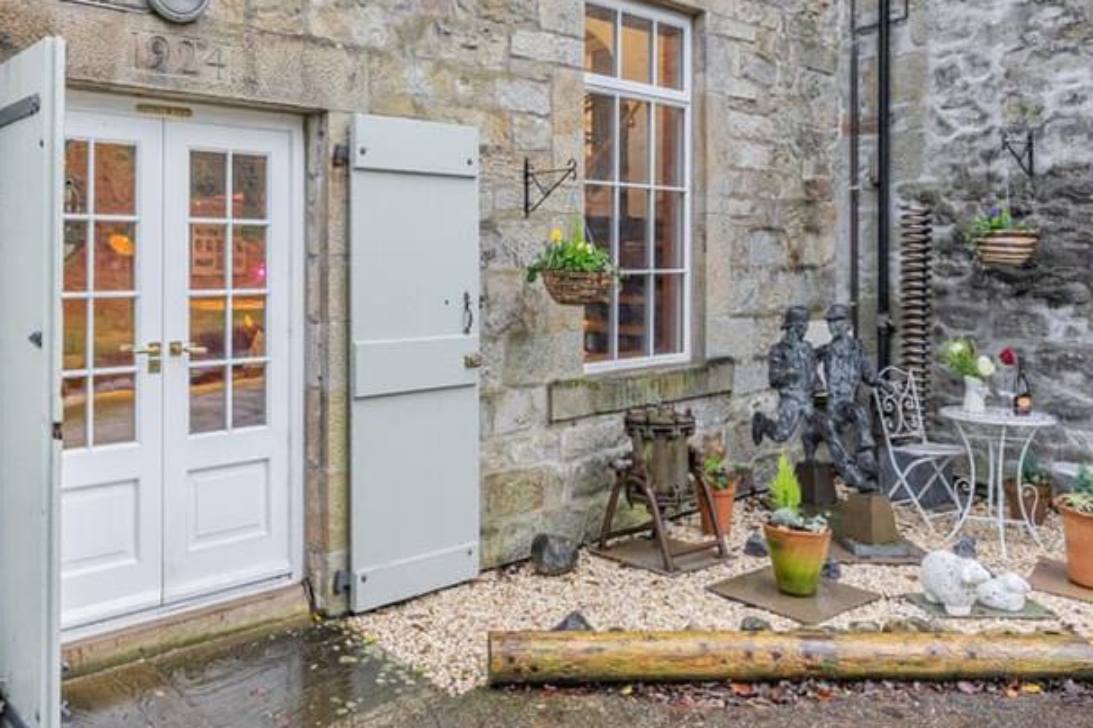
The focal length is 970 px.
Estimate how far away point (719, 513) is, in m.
4.949
